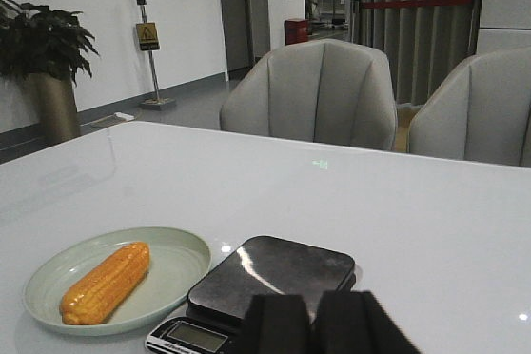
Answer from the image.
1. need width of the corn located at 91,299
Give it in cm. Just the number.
4.6
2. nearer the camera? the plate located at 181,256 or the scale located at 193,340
scale
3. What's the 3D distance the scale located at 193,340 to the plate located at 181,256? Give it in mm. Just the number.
178
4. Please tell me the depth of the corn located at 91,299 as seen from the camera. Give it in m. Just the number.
0.460
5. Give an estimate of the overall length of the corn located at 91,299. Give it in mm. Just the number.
116
